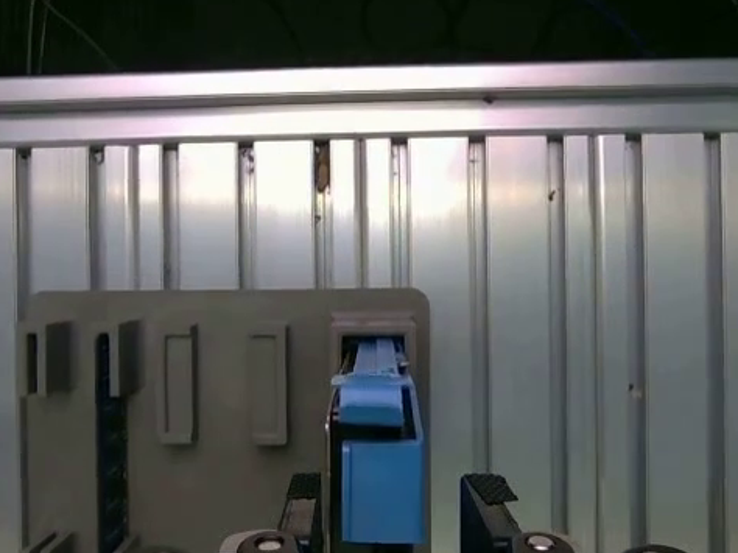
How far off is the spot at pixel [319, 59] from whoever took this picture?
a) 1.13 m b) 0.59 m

a) 1.13 m

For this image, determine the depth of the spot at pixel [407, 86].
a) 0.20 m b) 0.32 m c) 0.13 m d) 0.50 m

b) 0.32 m

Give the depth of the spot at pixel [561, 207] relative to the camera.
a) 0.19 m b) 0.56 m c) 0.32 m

c) 0.32 m

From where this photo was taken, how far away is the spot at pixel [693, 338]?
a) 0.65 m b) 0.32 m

b) 0.32 m

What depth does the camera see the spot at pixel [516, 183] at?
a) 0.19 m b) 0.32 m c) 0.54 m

b) 0.32 m

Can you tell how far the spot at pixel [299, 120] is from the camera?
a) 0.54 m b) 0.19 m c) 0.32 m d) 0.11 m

c) 0.32 m

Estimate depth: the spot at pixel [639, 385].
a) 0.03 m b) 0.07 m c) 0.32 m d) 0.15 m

c) 0.32 m

